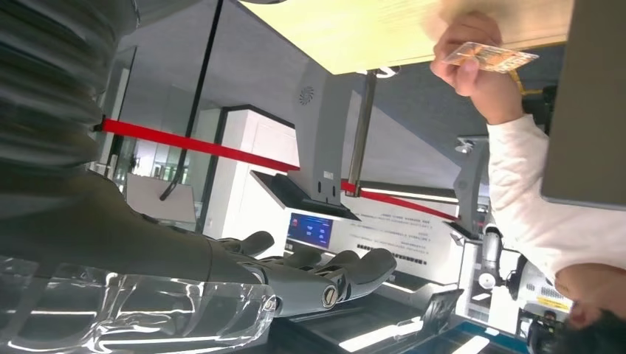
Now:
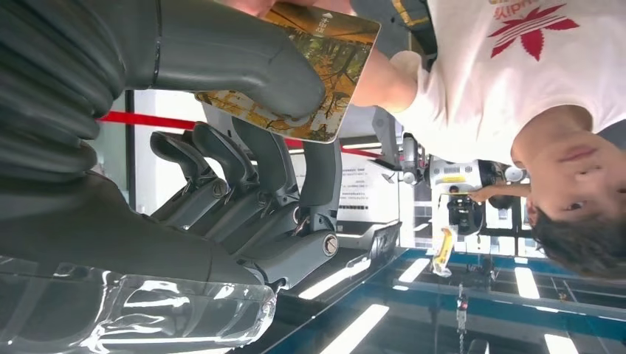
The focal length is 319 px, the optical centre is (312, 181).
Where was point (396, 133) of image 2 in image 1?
[478, 200]
